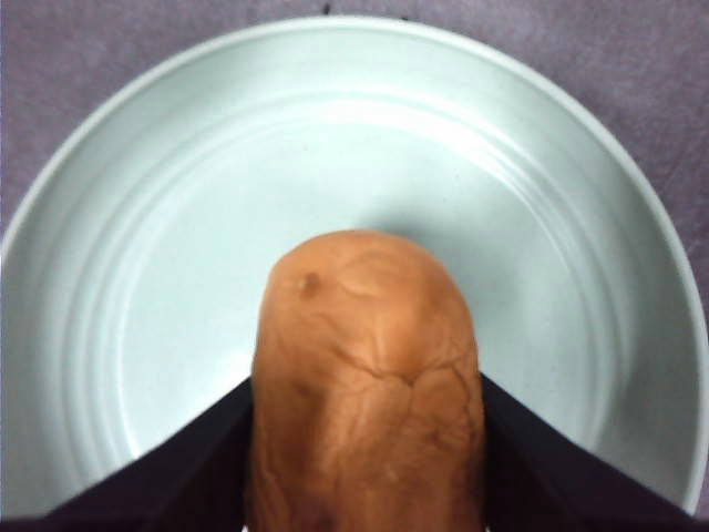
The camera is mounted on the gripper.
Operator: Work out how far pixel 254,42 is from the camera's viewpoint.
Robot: About 15.3 centimeters
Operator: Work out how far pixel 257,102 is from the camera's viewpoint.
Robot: About 15.9 centimeters
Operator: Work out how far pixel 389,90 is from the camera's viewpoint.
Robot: About 15.6 centimeters
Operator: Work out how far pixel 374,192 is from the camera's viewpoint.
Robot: About 15.8 centimeters
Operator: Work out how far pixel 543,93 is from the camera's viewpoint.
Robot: About 14.1 centimeters
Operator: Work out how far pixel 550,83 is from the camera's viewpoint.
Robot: About 13.9 centimeters
